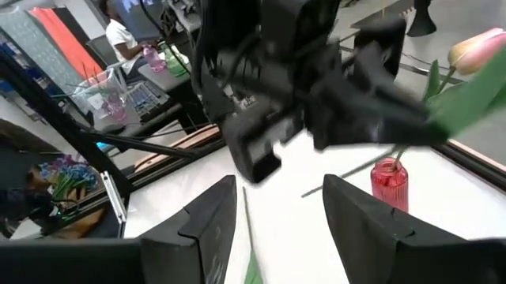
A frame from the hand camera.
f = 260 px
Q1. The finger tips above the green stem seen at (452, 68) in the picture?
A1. No.

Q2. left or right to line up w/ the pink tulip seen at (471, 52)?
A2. Looks like right.

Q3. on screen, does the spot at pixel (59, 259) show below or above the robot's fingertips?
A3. In the picture, the spot at pixel (59, 259) is below the robot's fingertips.

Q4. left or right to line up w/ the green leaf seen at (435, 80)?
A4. Looks like right.

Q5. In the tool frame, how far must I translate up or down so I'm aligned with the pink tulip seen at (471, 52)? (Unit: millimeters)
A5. The TCP, moving up or down in the gripper's frame to center on the pink tulip seen at (471, 52), needs to go 51 millimeters up.

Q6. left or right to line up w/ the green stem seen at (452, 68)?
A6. Looks like right.

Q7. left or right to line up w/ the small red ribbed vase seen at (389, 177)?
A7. Looks like right.

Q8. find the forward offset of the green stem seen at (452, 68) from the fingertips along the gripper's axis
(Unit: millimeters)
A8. Close to 156 millimeters.

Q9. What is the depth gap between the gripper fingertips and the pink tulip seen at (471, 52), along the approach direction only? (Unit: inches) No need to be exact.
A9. I'd say 6 inches.

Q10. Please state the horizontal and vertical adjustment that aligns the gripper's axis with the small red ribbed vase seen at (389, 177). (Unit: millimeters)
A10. Go 183 millimeters to the right and 124 millimeters down.

